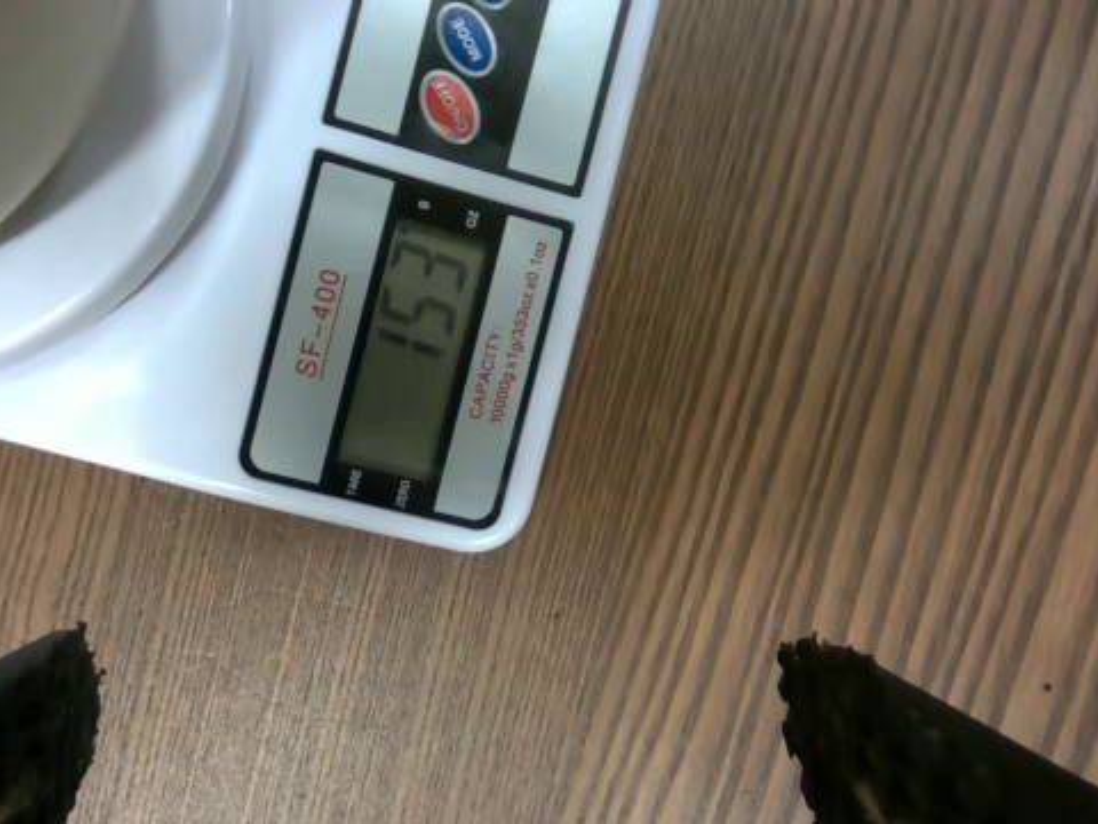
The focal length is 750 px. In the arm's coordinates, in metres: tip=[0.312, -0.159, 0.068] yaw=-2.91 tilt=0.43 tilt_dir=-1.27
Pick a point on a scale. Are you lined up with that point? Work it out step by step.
Scale: pixel (257, 319)
Where the gripper would land: (467, 549)
Gap right in the image ≈ -0.042 m
Gap up in the image ≈ 0.051 m
Image right, in the arm's axes = (cos(yaw), sin(yaw)) = (cos(-2.91), sin(-2.91)) = (-0.973, -0.230)
Image up, in the arm's axes = (-sin(yaw), cos(yaw)) = (0.230, -0.973)
Move = gap right × image right + gap up × image up = -0.042 × (-0.973, -0.230) + 0.051 × (0.230, -0.973) = (0.053, -0.040) m
Goal = tip + move = (0.312, -0.159) + (0.053, -0.040) = (0.365, -0.199) m
Distance to move = √(0.053² + (-0.040)²) = 0.066 m
Lined up (within 0.02 m)? 0.066 ≥ 0.02, so no
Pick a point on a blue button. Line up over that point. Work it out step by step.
Blue button: pixel (465, 35)
Where the gripper would land: (467, 549)
Gap right in the image ≈ -0.001 m
Gap up in the image ≈ 0.110 m
Image right, in the arm's axes = (cos(yaw), sin(yaw)) = (cos(-2.91), sin(-2.91)) = (-0.973, -0.230)
Image up, in the arm's axes = (-sin(yaw), cos(yaw)) = (0.230, -0.973)
Move = gap right × image right + gap up × image up = -0.001 × (-0.973, -0.230) + 0.110 × (0.230, -0.973) = (0.026, -0.107) m
Goal = tip + move = (0.312, -0.159) + (0.026, -0.107) = (0.338, -0.266) m
Distance to move = √(0.026² + (-0.107)²) = 0.110 m
Lined up before the move (within 0.02 m)? 0.110 ≥ 0.02, so no
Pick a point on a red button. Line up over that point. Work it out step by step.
Red button: pixel (449, 104)
Where the gripper would land: (467, 549)
Gap right in the image ≈ -0.004 m
Gap up in the image ≈ 0.096 m
Image right, in the arm's axes = (cos(yaw), sin(yaw)) = (cos(-2.91), sin(-2.91)) = (-0.973, -0.230)
Image up, in the arm's axes = (-sin(yaw), cos(yaw)) = (0.230, -0.973)
Move = gap right × image right + gap up × image up = -0.004 × (-0.973, -0.230) + 0.096 × (0.230, -0.973) = (0.026, -0.092) m
Goal = tip + move = (0.312, -0.159) + (0.026, -0.092) = (0.338, -0.251) m
Distance to move = √(0.026² + (-0.092)²) = 0.096 m
Lined up before the move (within 0.02 m)? 0.096 ≥ 0.02, so no
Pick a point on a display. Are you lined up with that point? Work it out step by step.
Display: pixel (428, 284)
Where the gripper would land: (467, 549)
Gap right in the image ≈ -0.008 m
Gap up in the image ≈ 0.059 m
Image right, in the arm's axes = (cos(yaw), sin(yaw)) = (cos(-2.91), sin(-2.91)) = (-0.973, -0.230)
Image up, in the arm's axes = (-sin(yaw), cos(yaw)) = (0.230, -0.973)
Move = gap right × image right + gap up × image up = -0.008 × (-0.973, -0.230) + 0.059 × (0.230, -0.973) = (0.021, -0.056) m
Goal = tip + move = (0.312, -0.159) + (0.021, -0.056) = (0.333, -0.215) m
Distance to move = √(0.021² + (-0.056)²) = 0.060 m
Lined up (within 0.02 m)? 0.060 ≥ 0.02, so no
